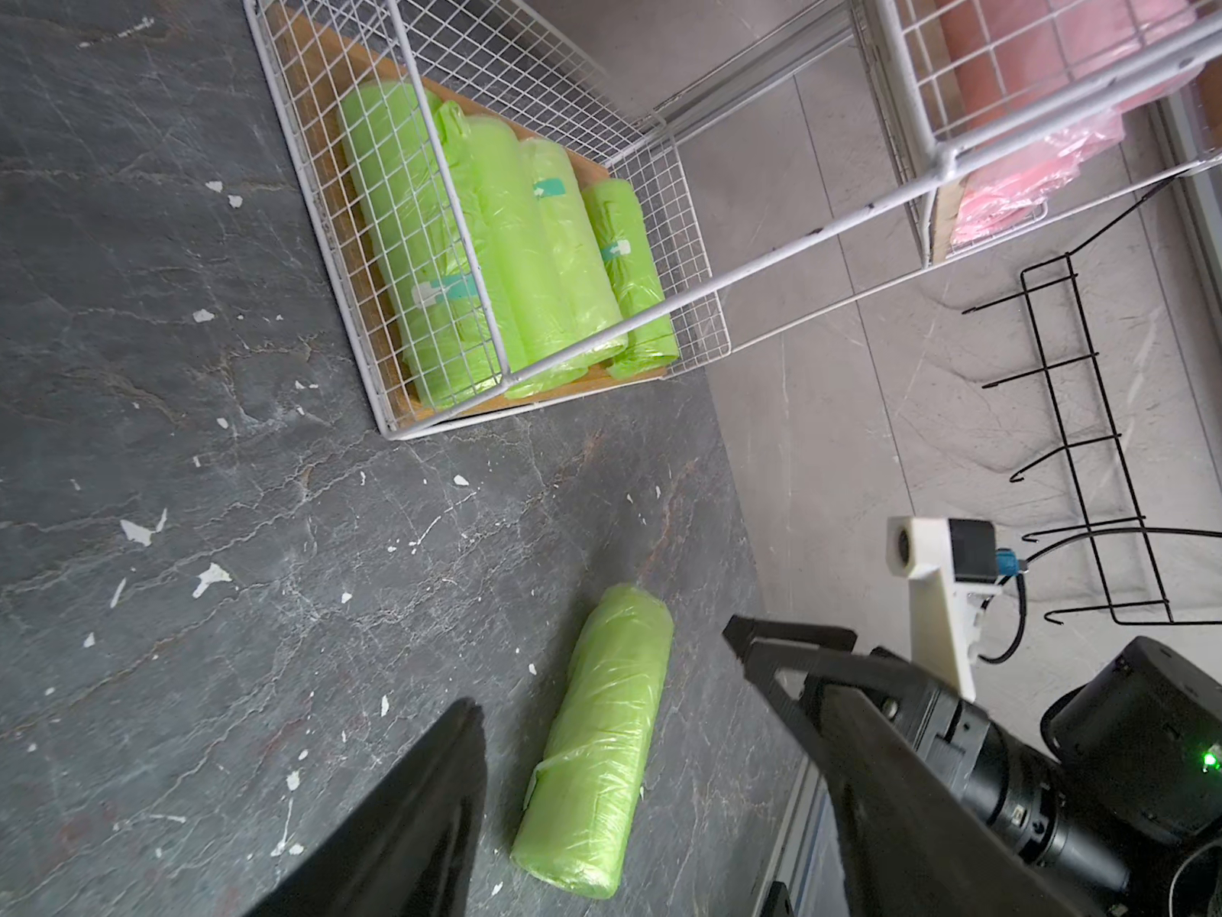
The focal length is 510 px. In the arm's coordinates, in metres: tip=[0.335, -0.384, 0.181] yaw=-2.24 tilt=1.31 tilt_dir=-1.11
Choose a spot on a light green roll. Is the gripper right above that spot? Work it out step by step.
Light green roll: at (452, 364)
Spot straight below the gripper: (235, 763)
Offset right in the picture ~ 0.004 m
Offset up in the picture ~ 0.140 m
Picture right, in the arm's axes = (cos(yaw), sin(yaw)) = (cos(-2.24), sin(-2.24)) = (-0.620, -0.784)
Picture up, in the arm's axes = (-sin(yaw), cos(yaw)) = (0.784, -0.620)
Move = offset right * picture right + offset up * picture up = 0.004 * (-0.620, -0.784) + 0.140 * (0.784, -0.620) = (0.107, -0.090) m
Goal = tip + move = (0.335, -0.384) + (0.107, -0.090) = (0.442, -0.474) m
Distance to move = sqrt(0.107**2 + (-0.090)**2) = 0.140 m
Lined up (within 0.02 m)? 0.140 >= 0.02, so no
